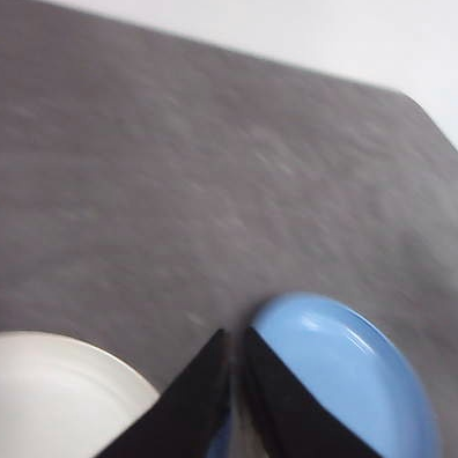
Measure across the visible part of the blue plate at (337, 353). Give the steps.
Physical size ≈ 21.7 cm
Opposite edges: (280, 297), (440, 457)
Apparent size = √((440 - 280)² + (457 - 297)²) = 226 px
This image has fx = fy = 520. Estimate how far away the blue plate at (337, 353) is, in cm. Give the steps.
Distance = focal length · physical size / apparent size = 520 · 21.7 / 226 = 49.9 cm
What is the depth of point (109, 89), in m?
0.613
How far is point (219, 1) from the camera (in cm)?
77.6
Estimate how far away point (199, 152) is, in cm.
62.5
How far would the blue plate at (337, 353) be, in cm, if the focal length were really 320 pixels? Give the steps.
Distance = focal length · physical size / apparent size = 320 · 21.7 / 226 = 30.7 cm
